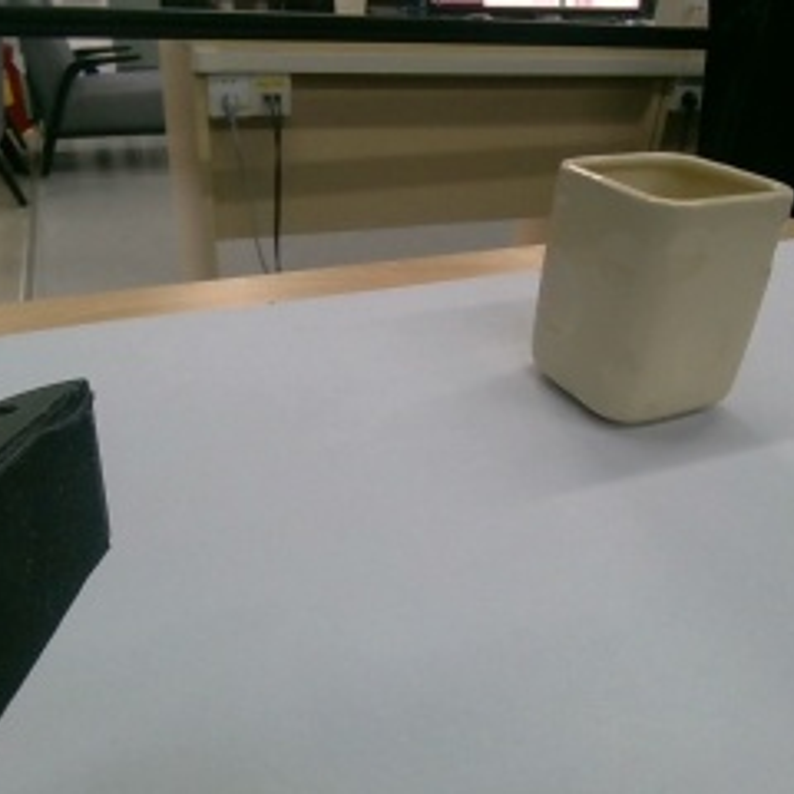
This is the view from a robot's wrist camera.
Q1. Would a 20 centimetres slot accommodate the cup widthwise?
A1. yes

